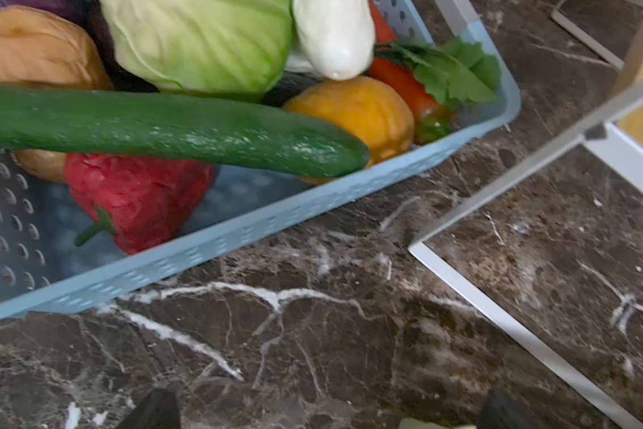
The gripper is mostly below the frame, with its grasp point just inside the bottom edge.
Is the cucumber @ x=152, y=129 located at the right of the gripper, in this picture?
no

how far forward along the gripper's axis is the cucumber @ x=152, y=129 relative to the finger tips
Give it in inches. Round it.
approx. 4 inches

